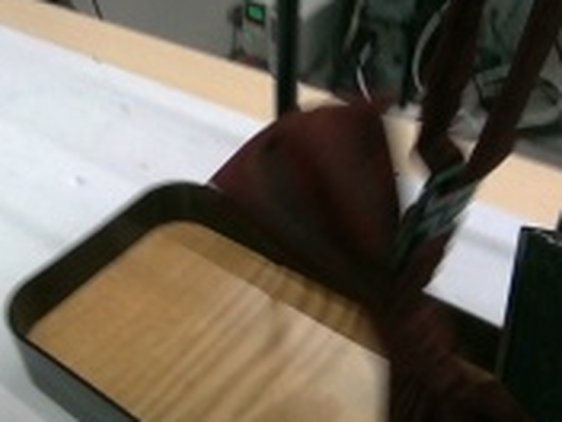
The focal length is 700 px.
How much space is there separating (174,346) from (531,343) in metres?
0.157

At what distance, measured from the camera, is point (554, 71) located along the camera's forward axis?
5.458 feet

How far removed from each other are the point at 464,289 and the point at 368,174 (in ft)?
0.426

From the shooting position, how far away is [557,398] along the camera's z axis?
0.324 ft

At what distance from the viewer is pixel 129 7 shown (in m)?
1.947

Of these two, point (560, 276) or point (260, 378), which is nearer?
point (560, 276)

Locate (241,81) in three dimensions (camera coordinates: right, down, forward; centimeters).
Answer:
(-2.6, -8.0, 43.7)

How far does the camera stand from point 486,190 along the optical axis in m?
0.360

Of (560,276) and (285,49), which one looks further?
(285,49)

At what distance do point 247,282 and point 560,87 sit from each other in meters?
1.494

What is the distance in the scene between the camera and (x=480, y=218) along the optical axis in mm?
315

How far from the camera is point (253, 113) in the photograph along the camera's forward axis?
1.333 feet

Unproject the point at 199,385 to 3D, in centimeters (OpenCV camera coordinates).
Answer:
(-2.7, 5.8, 23.0)

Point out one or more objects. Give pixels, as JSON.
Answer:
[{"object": "bow tie", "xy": [362, 254]}]

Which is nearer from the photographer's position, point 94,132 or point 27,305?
point 27,305

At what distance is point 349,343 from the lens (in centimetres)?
24.7

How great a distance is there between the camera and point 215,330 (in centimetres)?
24.8

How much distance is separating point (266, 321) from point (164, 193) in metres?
0.068
